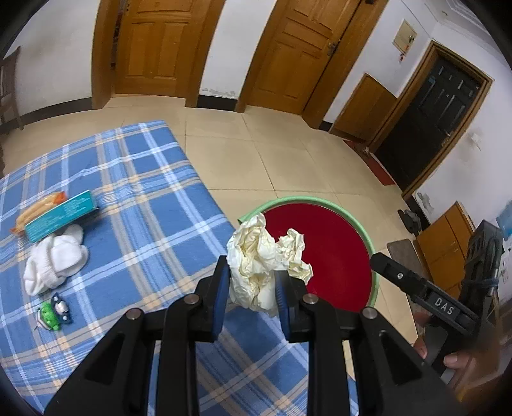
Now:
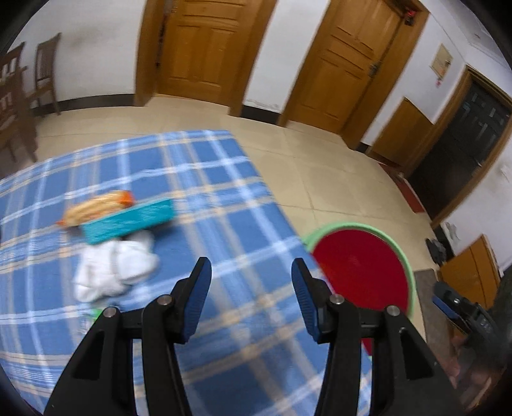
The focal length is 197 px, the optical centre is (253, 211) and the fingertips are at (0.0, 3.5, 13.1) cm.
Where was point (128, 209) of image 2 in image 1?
[56, 206]
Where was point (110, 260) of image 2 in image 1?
[47, 254]
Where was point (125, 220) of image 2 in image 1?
[55, 217]
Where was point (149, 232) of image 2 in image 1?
[78, 226]
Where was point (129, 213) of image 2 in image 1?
[57, 209]
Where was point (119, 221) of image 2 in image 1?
[50, 218]
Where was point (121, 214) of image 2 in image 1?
[51, 211]
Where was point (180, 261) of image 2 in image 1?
[106, 250]
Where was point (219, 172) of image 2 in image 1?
[147, 161]
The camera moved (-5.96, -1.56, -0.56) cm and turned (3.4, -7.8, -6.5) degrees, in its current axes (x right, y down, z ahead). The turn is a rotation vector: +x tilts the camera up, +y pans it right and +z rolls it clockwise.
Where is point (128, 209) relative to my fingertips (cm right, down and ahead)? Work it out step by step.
Same point in image 1: (56, 206)
Lens distortion: too large to triangulate
Estimated depth ≈ 14.3 cm
Right of the camera ≈ -10.7 cm
Down from the camera ≈ -0.2 cm
Offset = (right, down, depth) − fingertips = (-10.7, -0.2, 14.3) − (0.0, 3.5, 13.1) = (-10.7, -3.7, 1.2) cm
Between the fingers? no
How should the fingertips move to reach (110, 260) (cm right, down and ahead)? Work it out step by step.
Same point in image 1: (47, 254)
Lens distortion: too large to triangulate
Estimated depth ≈ 12.6 cm
Right of the camera ≈ -11.7 cm
Down from the camera ≈ 4.0 cm
Offset = (right, down, depth) − fingertips = (-11.7, 4.0, 12.6) − (0.0, 3.5, 13.1) = (-11.7, 0.5, -0.5) cm
Between the fingers? no
